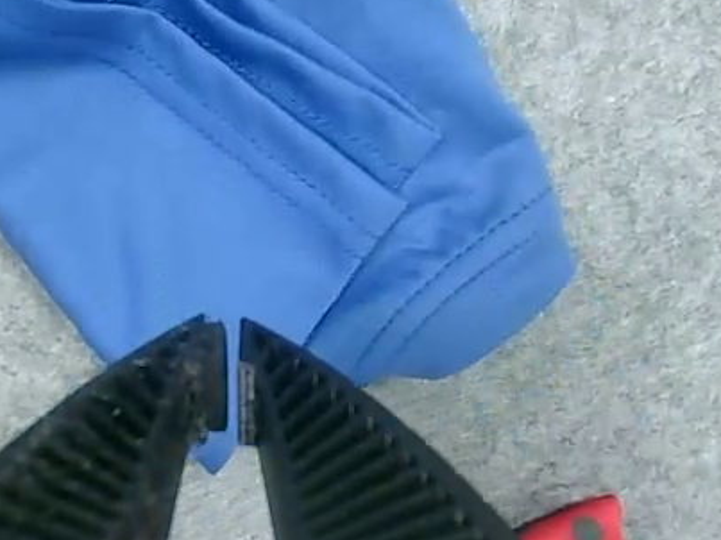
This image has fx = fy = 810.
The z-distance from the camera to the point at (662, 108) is 9.1 inches.
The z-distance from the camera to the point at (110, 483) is 3.7 inches.
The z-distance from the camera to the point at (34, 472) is 3.7 inches.
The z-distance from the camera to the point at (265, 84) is 7.4 inches.
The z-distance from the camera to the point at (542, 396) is 9.9 inches.
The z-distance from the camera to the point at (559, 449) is 10.2 inches.
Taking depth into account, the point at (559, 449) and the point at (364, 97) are 5.1 inches apart.
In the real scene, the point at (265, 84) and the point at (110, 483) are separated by 4.6 inches, point to point.
